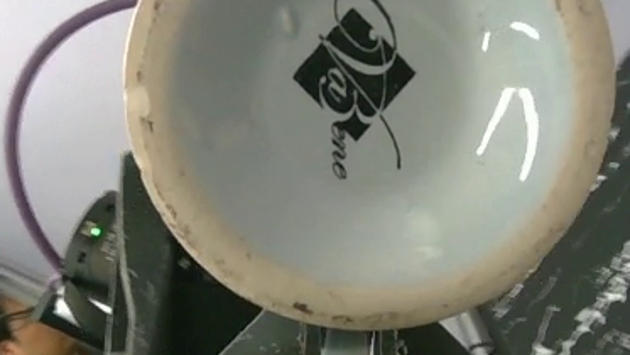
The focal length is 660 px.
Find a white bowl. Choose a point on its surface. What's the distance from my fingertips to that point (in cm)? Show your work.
Where the fingertips would meet: at (351, 269), depth ≈ 14.9 cm
White bowl: at (370, 66), depth ≈ 9.2 cm
Ahead = object depth - fingertip depth = 9.2 - 14.9 = -5.7 cm
Right of the fingertips ≈ 0.3 cm
Down from the fingertips ≈ -3.6 cm
Straight-line distance = sqrt(ahead^2 + right^2 + down^2) = sqrt((-5.7)^2 + 0.3^2 + (-3.6)^2) = 6.7 cm
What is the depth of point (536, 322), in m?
0.641
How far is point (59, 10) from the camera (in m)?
0.709
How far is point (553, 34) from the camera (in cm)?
8.7
